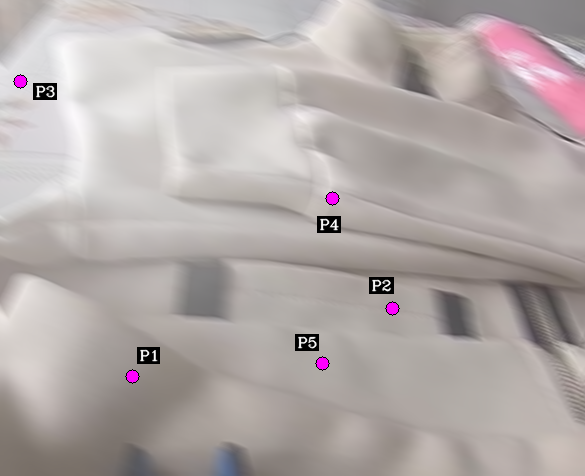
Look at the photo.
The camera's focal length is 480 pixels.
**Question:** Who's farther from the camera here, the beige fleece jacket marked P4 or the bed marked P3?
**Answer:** The bed.

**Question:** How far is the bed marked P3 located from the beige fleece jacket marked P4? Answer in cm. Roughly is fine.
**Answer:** Roughly 22 centimeters.

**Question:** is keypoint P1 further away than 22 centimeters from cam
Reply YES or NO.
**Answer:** NO.

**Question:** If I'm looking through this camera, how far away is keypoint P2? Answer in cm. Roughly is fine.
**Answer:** Roughly 19 centimeters.

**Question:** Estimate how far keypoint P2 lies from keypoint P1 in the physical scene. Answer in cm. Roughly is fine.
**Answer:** Roughly 11 centimeters.

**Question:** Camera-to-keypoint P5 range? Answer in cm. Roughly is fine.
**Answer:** Roughly 15 centimeters.

